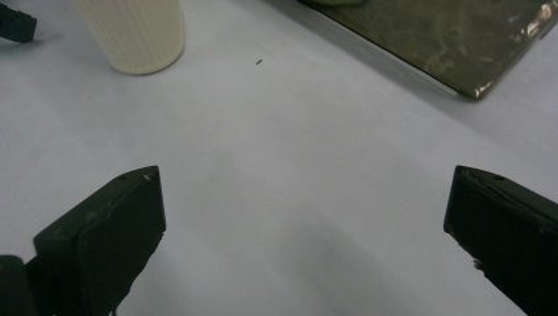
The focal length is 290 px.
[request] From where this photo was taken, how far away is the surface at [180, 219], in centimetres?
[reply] 15.0
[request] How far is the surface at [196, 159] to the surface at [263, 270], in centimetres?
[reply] 7.4
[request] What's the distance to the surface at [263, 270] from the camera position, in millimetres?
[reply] 136
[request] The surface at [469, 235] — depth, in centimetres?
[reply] 7.6
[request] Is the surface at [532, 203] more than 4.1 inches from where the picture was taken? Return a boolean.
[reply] false
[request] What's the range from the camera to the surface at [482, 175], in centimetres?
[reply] 7.4
